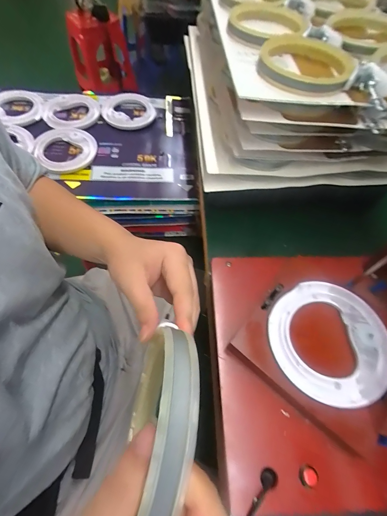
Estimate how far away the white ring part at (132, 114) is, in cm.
65.9
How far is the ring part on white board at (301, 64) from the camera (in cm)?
34.9
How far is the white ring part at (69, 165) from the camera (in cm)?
57.8
